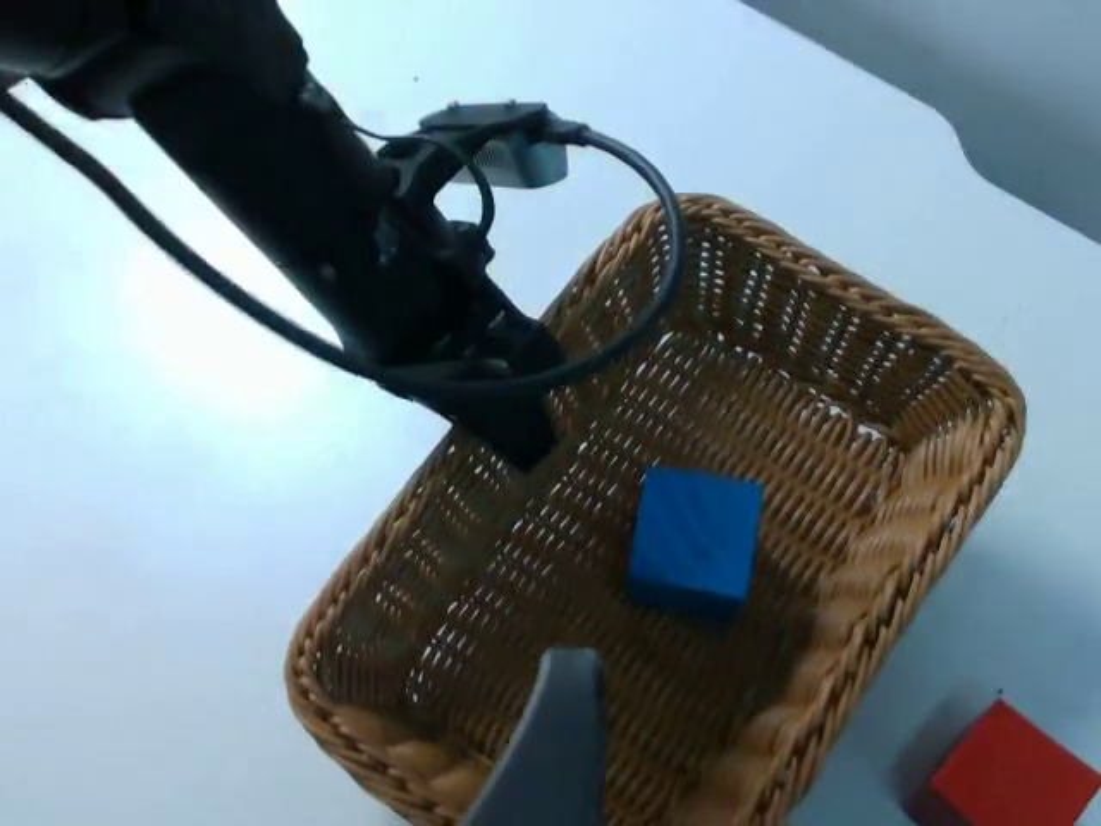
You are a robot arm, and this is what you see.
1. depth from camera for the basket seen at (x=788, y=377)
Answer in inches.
Around 21.5 inches
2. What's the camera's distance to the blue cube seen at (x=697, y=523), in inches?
Around 17.9 inches
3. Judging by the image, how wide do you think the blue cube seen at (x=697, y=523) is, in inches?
Around 2.0 inches
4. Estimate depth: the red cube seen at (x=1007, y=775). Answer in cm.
Around 41.1 centimetres
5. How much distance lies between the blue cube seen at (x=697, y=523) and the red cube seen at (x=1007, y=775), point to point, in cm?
Around 15.4 centimetres
